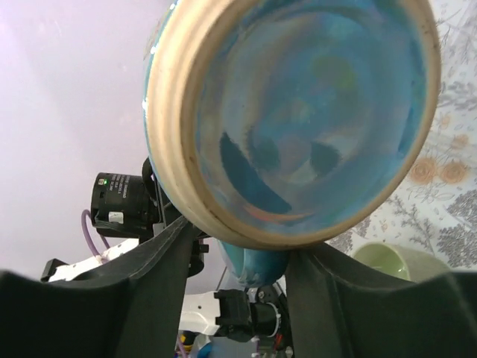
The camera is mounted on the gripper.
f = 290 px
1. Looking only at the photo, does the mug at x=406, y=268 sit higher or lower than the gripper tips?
Lower
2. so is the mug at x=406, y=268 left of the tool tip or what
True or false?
False
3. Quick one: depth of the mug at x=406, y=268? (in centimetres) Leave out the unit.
29.3
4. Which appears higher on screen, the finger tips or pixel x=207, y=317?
The finger tips
